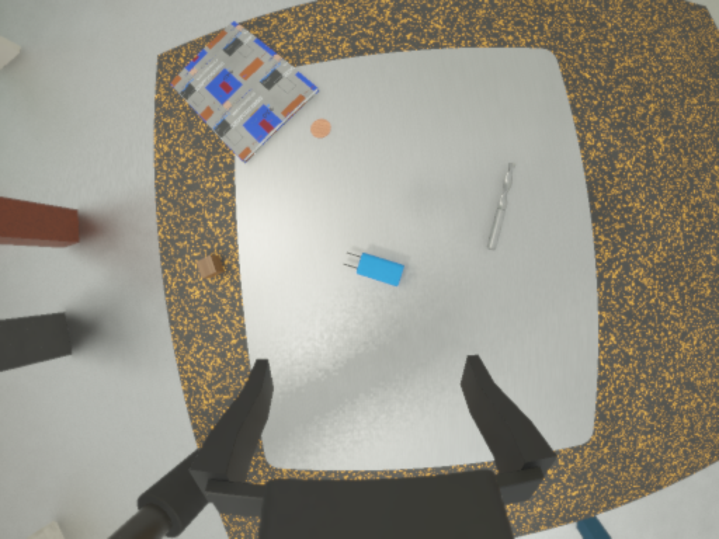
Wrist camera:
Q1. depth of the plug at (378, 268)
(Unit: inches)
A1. 15.1 in

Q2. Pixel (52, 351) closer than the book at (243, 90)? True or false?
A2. false

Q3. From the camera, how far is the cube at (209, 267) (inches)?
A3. 16.2 in

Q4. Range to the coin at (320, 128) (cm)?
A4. 41.5 cm

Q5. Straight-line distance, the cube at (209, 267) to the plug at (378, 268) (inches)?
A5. 7.8 in

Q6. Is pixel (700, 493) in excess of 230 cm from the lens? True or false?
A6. false

